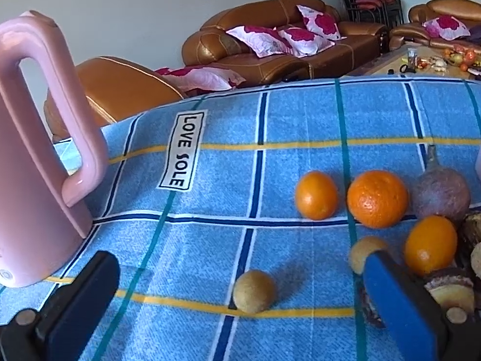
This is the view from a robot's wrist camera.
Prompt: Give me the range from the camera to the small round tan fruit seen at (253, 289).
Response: around 15.9 cm

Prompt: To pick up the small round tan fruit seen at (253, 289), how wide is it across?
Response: around 2.5 cm

